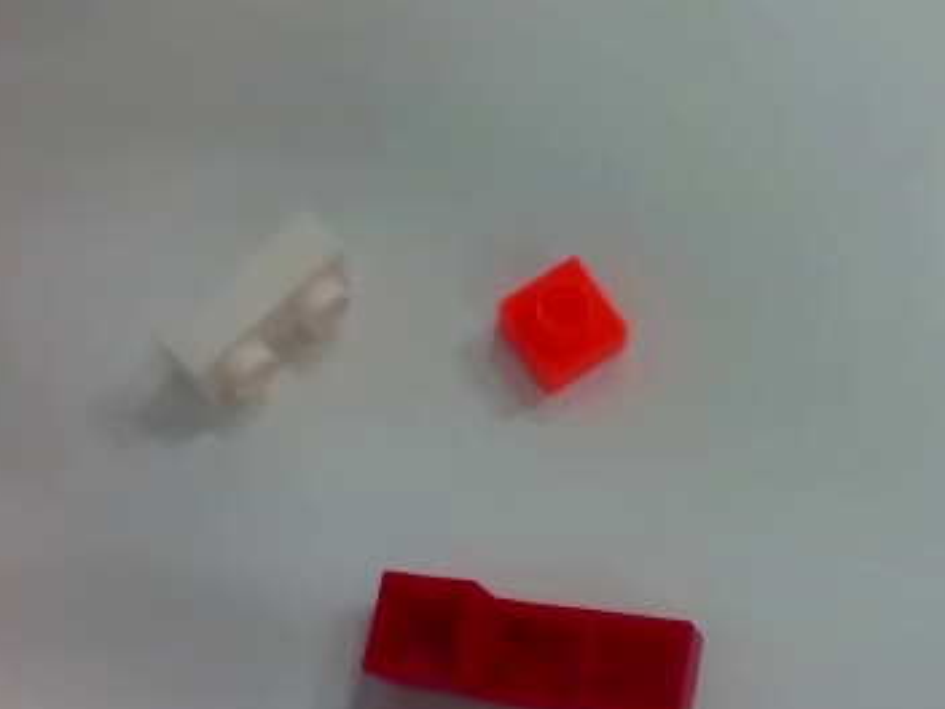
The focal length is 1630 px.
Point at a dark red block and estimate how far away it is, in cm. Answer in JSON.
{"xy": [532, 651], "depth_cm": 24.6}
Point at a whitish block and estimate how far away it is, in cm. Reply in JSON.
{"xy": [256, 307], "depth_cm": 25.6}
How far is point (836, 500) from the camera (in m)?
0.262
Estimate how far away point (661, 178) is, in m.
0.280
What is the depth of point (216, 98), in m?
0.285
